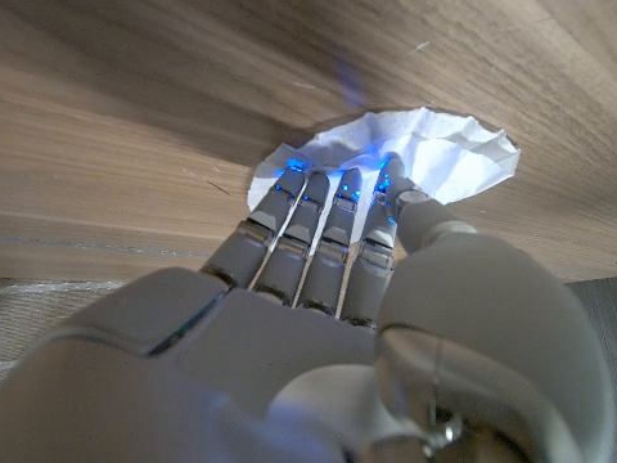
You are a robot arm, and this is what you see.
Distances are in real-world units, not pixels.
Operator: Give an estimate of the distance between the spot at pixel x=521, y=40 and the spot at pixel x=10, y=263.
Robot: It comes to 586 mm.
Operator: Which of the spot at pixel x=422, y=229 and the spot at pixel x=10, y=263 is the camera farther from?
Robot: It would be the spot at pixel x=10, y=263.
Operator: Is the spot at pixel x=10, y=185 less than 330 mm away from where the picture was taken?
Robot: Yes.
